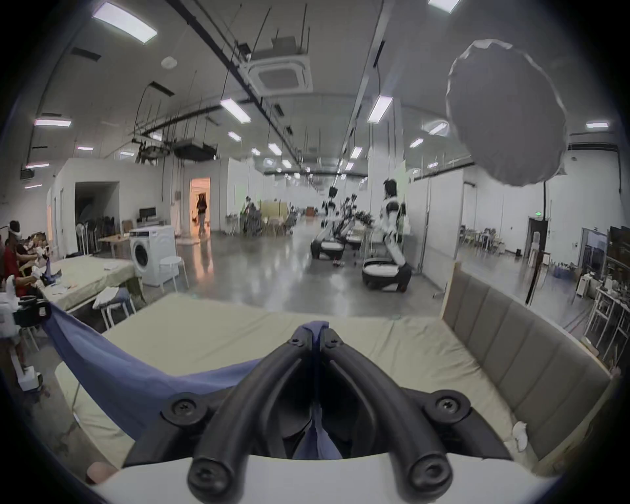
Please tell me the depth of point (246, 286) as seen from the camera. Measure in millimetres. 2609 mm
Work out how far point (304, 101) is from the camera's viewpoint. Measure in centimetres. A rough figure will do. 554 cm
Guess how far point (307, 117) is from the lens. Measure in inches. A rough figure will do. 265 in
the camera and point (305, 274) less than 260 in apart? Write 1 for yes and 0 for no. 1
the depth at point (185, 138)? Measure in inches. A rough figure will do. 222 in
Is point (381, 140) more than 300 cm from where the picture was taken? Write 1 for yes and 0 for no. 1
